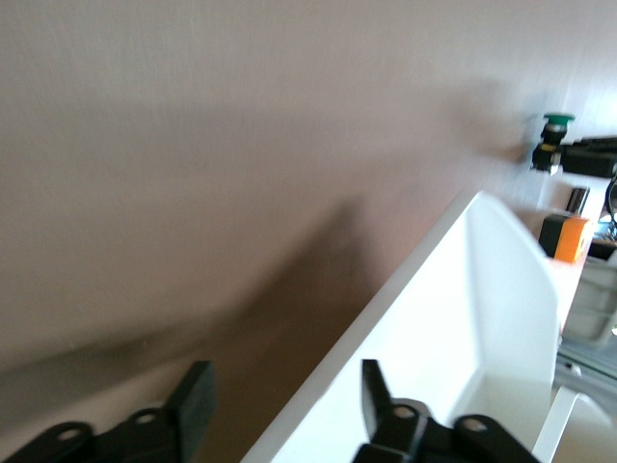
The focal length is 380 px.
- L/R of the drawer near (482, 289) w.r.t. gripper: Right.
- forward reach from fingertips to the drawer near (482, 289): 14 cm.
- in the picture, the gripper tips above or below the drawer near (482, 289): Below.
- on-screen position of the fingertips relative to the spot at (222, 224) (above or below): Below.
